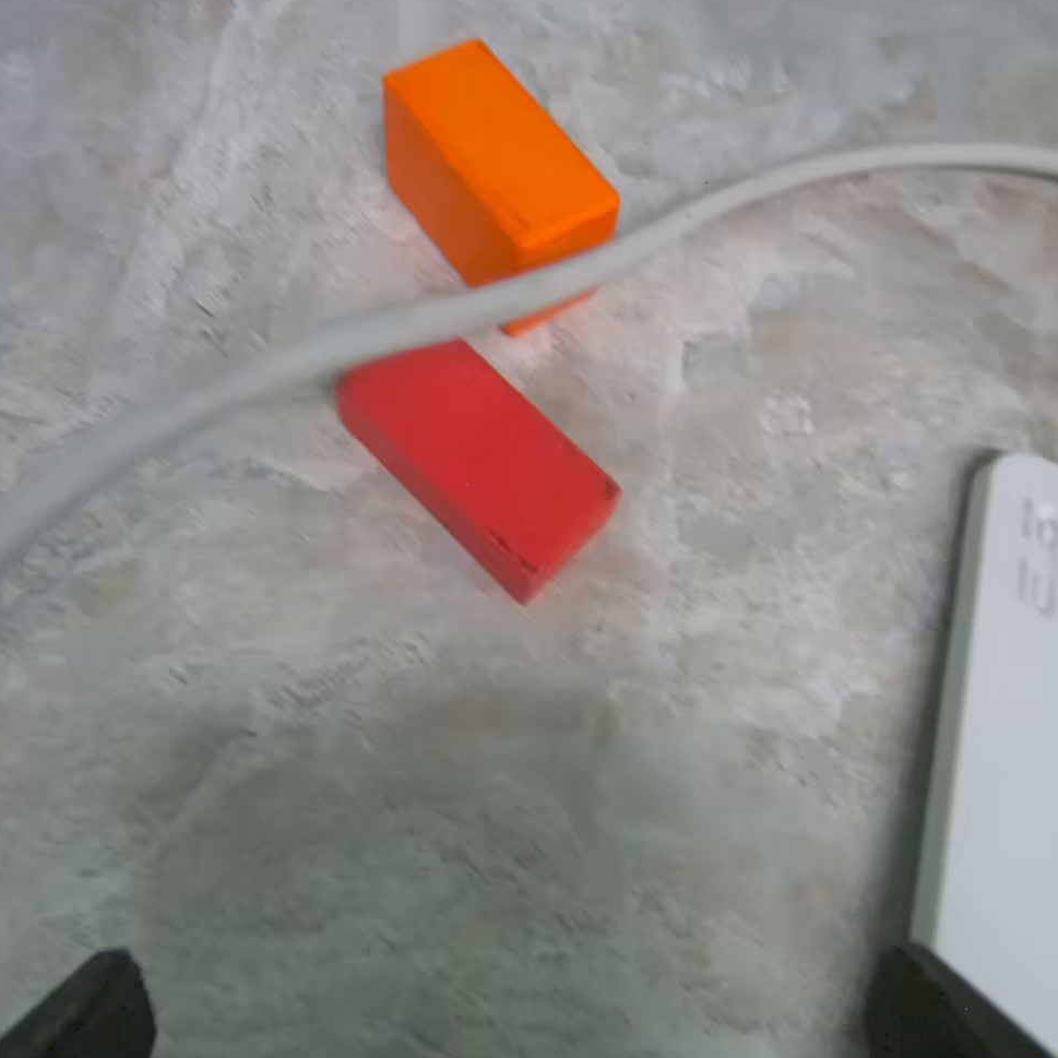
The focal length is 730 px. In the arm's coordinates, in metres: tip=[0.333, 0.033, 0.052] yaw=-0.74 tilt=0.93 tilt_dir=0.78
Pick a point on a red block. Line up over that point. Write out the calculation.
Red block: at (449, 427)
Where the gripper would land: (489, 972)
Error right in the picture ~ -0.011 m
Error up in the picture ~ 0.100 m
Picture right, in the arm's axes = (cos(yaw), sin(yaw)) = (cos(-0.74), sin(-0.74)) = (0.738, -0.674)
Picture up, in the arm's axes = (-sin(yaw), cos(yaw)) = (0.674, 0.738)
Move = error right * picture right + error up * picture up = -0.011 * (0.738, -0.674) + 0.100 * (0.674, 0.738) = (0.059, 0.081) m
New position = tip + move = (0.333, 0.033) + (0.059, 0.081) = (0.392, 0.114) m
Length of the move = sqrt(0.059**2 + 0.081**2) = 0.100 m
Already lined up (within 0.02 m)? 0.100 >= 0.02, so no
